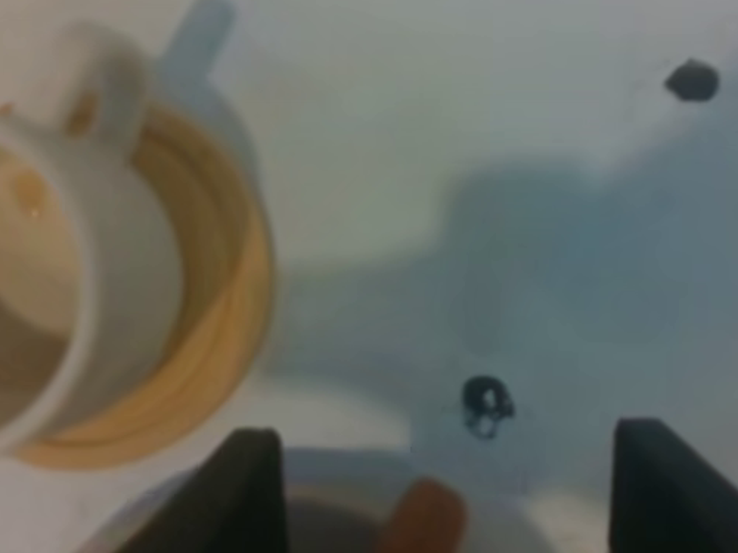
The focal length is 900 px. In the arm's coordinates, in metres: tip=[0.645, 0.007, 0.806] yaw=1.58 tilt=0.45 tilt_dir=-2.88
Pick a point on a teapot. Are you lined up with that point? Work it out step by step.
Teapot: at (425, 534)
Spot straight below the gripper: (447, 406)
Error right in the picture: about -0.004 m
Error up in the picture: about -0.022 m
Picture right, in the arm's axes = (cos(yaw), sin(yaw)) = (cos(1.58), sin(1.58)) = (-0.009, 1.000)
Picture up, in the arm's axes = (-sin(yaw), cos(yaw)) = (-1.000, -0.009)
Move = error right * picture right + error up * picture up = -0.004 * (-0.009, 1.000) + (-0.022) * (-1.000, -0.009) = (0.022, -0.004) m
Goal = tip + move = (0.645, 0.007) + (0.022, -0.004) = (0.667, 0.003) m
Length of the move = sqrt(0.022^2 + (-0.004)^2) = 0.022 m
Lined up (within 0.02 m)? 0.022 >= 0.02, so no
